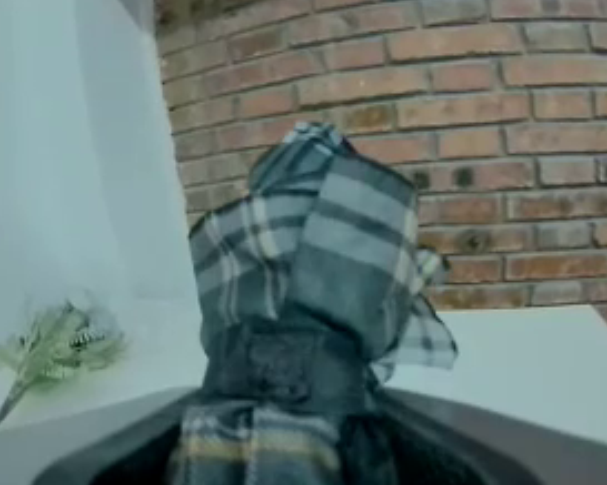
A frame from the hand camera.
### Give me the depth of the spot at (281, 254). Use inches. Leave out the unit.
3.9

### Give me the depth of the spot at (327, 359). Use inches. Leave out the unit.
3.4

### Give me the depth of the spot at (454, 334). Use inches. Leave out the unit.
15.5

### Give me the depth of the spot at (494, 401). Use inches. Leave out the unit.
11.1

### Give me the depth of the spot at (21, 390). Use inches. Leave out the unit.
11.9

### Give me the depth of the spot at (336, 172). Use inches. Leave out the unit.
3.9

